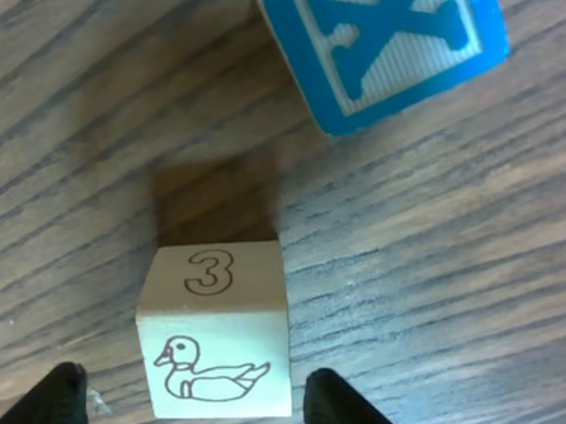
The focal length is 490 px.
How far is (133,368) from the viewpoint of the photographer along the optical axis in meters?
0.135

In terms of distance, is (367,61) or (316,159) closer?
(367,61)

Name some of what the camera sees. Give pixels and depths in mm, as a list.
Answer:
- blue cube [384, 24]: 75 mm
- pale cube [212, 326]: 95 mm

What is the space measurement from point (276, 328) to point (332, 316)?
3.9cm

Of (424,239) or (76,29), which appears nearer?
(76,29)

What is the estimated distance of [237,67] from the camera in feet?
0.346

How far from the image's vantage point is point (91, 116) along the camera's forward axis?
10.7cm

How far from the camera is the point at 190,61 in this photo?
10.4cm

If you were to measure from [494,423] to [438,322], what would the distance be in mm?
40

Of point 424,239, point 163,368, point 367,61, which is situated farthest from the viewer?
point 424,239

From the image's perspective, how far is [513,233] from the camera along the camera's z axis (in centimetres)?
12.6

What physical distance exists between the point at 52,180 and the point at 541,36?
111mm

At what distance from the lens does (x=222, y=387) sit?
0.333 ft

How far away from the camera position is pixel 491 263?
128mm

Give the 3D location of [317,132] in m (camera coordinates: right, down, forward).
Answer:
(0.007, -0.018, 0.112)

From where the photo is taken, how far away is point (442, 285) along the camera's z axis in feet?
0.427

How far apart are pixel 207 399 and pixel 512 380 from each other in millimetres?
88

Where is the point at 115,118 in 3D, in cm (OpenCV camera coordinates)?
(-3.8, -2.1, 10.7)
